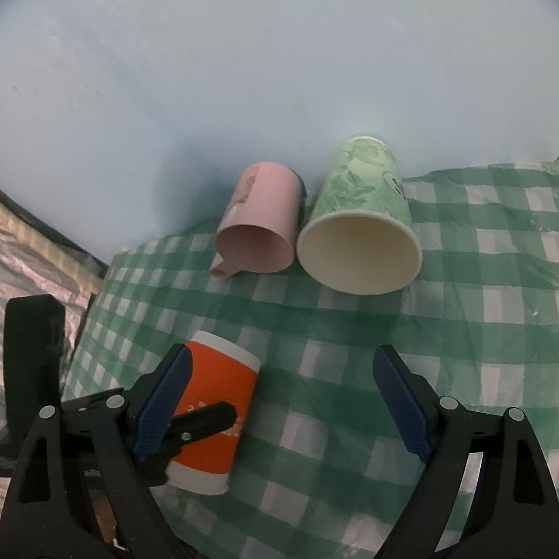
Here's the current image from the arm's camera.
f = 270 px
Q: If the image is revealed gradually from the bottom up, which of the pink mug or the orange cup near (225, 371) appears last?
Options: the orange cup | the pink mug
A: the pink mug
Q: Sorting by position in the frame with the highest in the image listed first, which of the pink mug or the orange cup comes first?
Options: the orange cup | the pink mug
A: the pink mug
